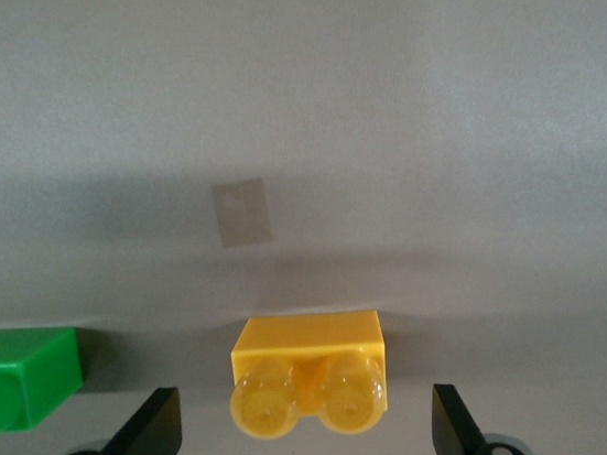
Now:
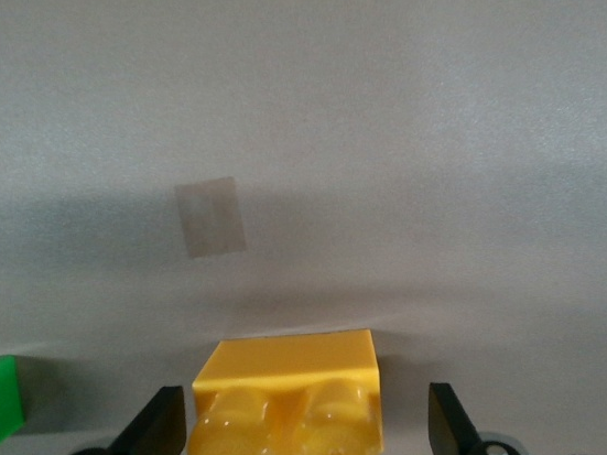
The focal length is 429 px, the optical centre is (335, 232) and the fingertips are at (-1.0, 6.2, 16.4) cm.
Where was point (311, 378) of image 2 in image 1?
[328, 350]
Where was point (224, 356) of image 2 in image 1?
[254, 331]
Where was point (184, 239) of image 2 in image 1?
[219, 231]
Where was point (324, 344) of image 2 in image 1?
[338, 322]
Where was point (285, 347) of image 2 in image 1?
[305, 324]
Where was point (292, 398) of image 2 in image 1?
[313, 364]
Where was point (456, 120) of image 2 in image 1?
[456, 115]
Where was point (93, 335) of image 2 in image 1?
[140, 311]
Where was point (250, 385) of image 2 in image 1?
[278, 354]
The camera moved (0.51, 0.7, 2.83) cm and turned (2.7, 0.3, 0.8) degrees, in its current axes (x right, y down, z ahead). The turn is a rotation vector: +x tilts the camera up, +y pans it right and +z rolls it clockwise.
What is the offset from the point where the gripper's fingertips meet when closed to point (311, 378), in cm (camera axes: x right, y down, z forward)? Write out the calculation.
Same point in image 1: (328, 350)
Lens distortion: small, but there's too little parallax to triangulate reliably
Estimated depth ~ 14.6 cm
Right of the camera = (x - centre x) * depth / focal length = (311 - 335) * 14.6 / 429 = -0.8 cm
Down from the camera = (y - centre y) * depth / focal length = (378 - 232) * 14.6 / 429 = 5.0 cm
From the fingertips = (right, down, depth) - fingertips = (-0.8, 5.0, 14.6) - (-1.0, 6.2, 16.4) = (0.2, -1.2, -1.8) cm
Is that point where the fingertips would close? maybe
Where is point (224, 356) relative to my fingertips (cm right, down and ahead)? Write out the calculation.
Same point in image 1: (254, 331)
Lens distortion: small
Corrected for the turn = (254, 331) rotated by (-2.7, -0.3, -0.8) degrees = (252, 354)
Shift in x = 252 - 224 = 28 px
Pixels from centre = 252 - 335 = -83 px
Depth = (focal length * move right - pixels from centre * move ahead) / shift = (429 * 0.51 - (-83) * 2.83) / 28 = (218.79 - (-234.89)) / 28 = 453.68 / 28 = 16.2 cm
Right of the camera = (x - centre x) * depth / focal length = (224 - 335) * 16.2 / 429 = -4.2 cm
Down from the camera = (y - centre y) * depth / focal length = (356 - 232) * 16.2 / 429 = 4.7 cm
From the fingertips = (right, down, depth) - fingertips = (-4.2, 4.7, 16.2) - (-1.0, 6.2, 16.4) = (-3.2, -1.5, -0.2) cm
Is that point where the fingertips would close? maybe
